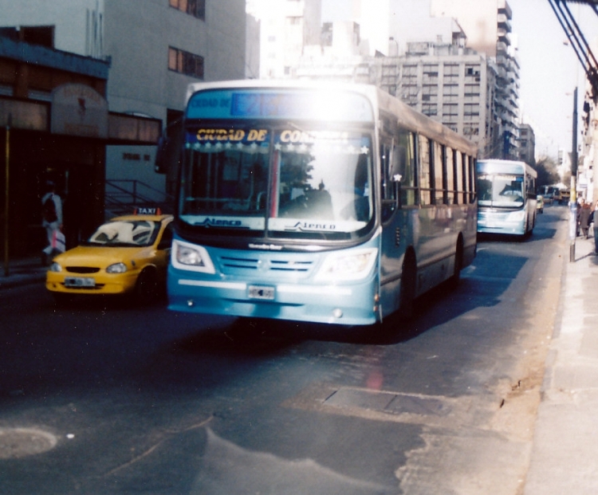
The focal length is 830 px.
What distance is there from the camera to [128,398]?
6895mm

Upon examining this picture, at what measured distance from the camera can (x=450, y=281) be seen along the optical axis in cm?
1623

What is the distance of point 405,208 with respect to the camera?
34.1 ft

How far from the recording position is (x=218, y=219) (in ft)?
30.3

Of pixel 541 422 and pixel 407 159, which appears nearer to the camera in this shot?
pixel 541 422

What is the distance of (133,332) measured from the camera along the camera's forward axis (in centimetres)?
1016

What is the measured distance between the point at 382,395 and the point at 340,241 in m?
2.12

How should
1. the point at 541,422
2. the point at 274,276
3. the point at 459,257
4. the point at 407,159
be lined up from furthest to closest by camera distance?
the point at 459,257 → the point at 407,159 → the point at 274,276 → the point at 541,422

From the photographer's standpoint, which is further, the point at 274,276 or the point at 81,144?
the point at 81,144

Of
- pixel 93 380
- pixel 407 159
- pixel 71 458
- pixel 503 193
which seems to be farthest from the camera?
pixel 503 193

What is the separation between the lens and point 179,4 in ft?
126

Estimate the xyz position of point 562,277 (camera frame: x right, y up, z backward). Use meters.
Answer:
(5.78, -0.66, -18.11)

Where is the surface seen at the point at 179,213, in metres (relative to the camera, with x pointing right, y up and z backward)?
(-1.37, 0.39, -9.45)

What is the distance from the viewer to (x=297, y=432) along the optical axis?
20.1ft

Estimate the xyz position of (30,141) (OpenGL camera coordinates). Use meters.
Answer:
(-7.46, 2.95, -22.95)

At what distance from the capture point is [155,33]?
36562 millimetres

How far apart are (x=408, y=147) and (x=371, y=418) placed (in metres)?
5.10

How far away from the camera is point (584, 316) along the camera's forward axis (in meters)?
11.6

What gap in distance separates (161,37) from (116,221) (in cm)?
2490

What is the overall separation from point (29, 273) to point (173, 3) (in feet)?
77.2

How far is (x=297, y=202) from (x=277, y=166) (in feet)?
1.50

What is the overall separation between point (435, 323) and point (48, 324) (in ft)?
17.3

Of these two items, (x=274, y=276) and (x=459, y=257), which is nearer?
(x=274, y=276)
